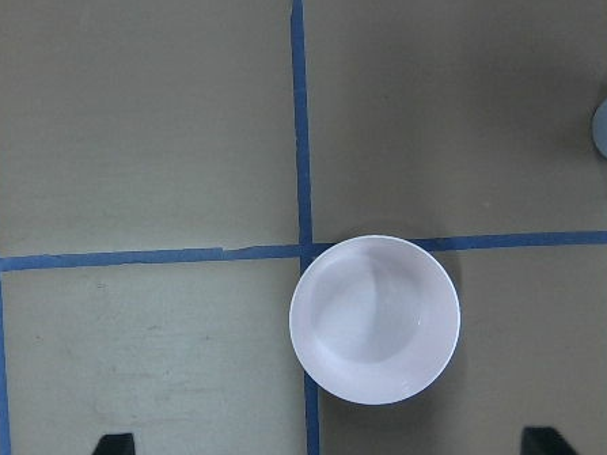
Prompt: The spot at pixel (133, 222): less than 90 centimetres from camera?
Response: yes

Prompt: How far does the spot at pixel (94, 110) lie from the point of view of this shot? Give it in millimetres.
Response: 467 millimetres

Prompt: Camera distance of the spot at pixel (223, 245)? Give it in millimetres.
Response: 479 millimetres

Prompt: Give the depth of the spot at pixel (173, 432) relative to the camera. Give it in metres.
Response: 0.487 metres

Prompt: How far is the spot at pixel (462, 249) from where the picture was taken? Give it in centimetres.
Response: 48.7 centimetres

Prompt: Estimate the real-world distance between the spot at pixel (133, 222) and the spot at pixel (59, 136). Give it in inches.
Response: 3.4 inches

